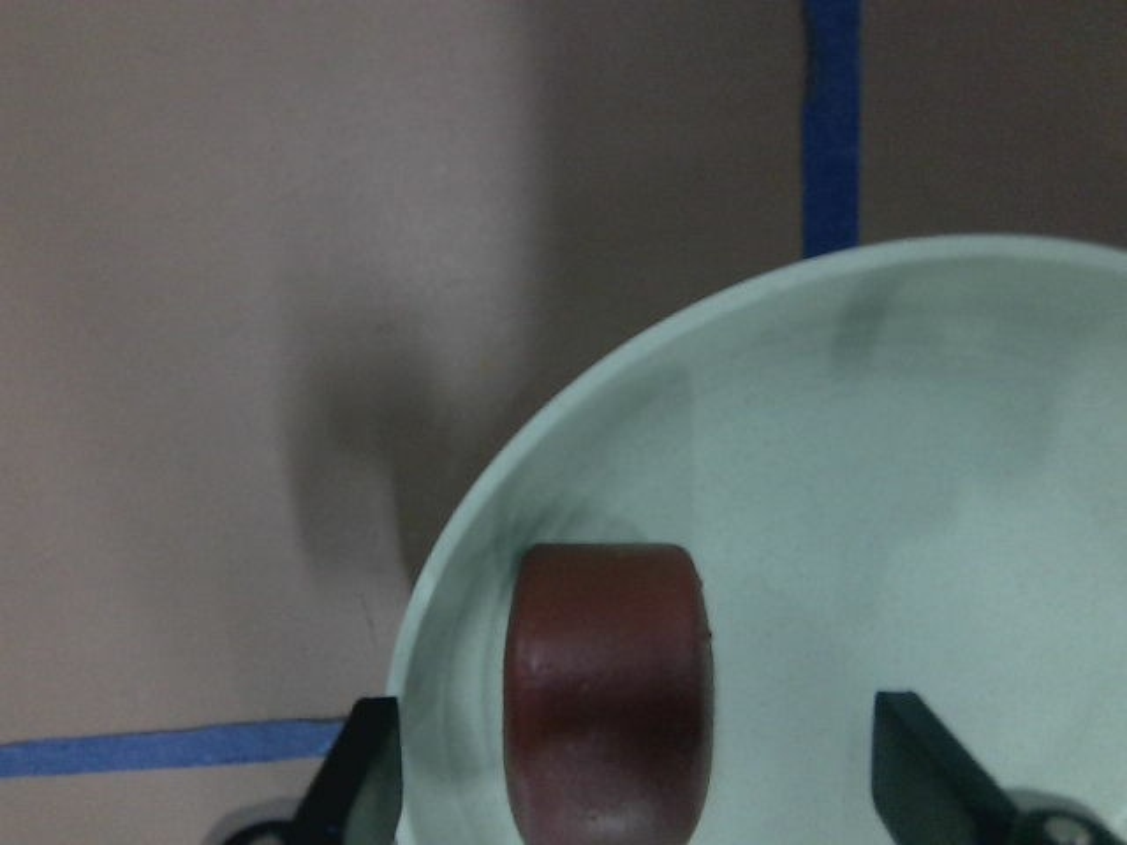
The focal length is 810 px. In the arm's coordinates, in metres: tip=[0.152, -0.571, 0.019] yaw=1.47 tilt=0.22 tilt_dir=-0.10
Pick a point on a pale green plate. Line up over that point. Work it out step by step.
Pale green plate: at (874, 435)
Where the gripper would land: (631, 717)
Error right in the image ≈ 0.048 m
Error up in the image ≈ 0.053 m
Image right, in the arm's axes = (cos(yaw), sin(yaw)) = (cos(1.47), sin(1.47)) = (0.101, 0.995)
Image up, in the arm's axes = (-sin(yaw), cos(yaw)) = (-0.995, 0.101)
Move = error right × image right + error up × image up = 0.048 × (0.101, 0.995) + 0.053 × (-0.995, 0.101) = (-0.048, 0.053) m
Target = tip + move = (0.152, -0.571) + (-0.048, 0.053) = (0.104, -0.518) m
Length of the move = √((-0.048)² + 0.053²) = 0.072 m
Lined up already (within 0.02 m)? 0.072 ≥ 0.02, so no
